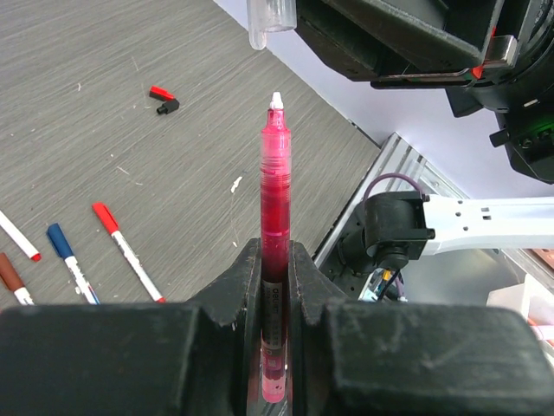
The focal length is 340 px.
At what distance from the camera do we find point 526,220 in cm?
37.3

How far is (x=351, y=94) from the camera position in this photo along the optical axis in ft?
2.254

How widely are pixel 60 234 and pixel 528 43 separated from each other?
1.380ft

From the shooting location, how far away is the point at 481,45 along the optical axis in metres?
0.114

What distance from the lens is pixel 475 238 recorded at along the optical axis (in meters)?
0.380

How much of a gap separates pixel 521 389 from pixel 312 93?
661 mm

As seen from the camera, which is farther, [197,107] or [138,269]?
[197,107]

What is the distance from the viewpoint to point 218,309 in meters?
0.076

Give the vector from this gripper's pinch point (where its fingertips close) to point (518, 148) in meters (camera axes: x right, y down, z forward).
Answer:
(0.160, -0.057, 0.070)

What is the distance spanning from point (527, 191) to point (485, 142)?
0.131m

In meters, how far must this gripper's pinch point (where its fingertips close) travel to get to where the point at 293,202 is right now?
0.374

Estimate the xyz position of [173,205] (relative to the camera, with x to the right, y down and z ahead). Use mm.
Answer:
(-134, -5, 440)

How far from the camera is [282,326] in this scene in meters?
0.124

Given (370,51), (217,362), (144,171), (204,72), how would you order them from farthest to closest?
(204,72)
(144,171)
(370,51)
(217,362)

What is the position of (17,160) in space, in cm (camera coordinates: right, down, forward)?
(-29.8, -5.6, 38.5)

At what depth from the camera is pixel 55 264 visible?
1.175 ft

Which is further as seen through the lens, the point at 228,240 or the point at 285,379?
the point at 228,240

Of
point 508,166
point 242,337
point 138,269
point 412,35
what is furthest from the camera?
point 508,166

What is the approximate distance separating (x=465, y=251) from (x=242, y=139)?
1.501 feet

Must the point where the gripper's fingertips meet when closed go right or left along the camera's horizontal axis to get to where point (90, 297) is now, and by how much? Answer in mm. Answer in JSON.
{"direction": "left", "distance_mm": 192}

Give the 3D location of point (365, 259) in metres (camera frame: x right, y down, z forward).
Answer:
(0.120, 0.068, 0.459)

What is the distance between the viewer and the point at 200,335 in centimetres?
4.3

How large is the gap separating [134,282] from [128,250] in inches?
1.45

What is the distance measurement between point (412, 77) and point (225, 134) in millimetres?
410

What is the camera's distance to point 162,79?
0.516 metres

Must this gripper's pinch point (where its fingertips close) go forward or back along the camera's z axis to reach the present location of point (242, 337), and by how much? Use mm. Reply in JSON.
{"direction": "back", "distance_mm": 75}

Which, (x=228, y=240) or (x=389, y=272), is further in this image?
(x=389, y=272)
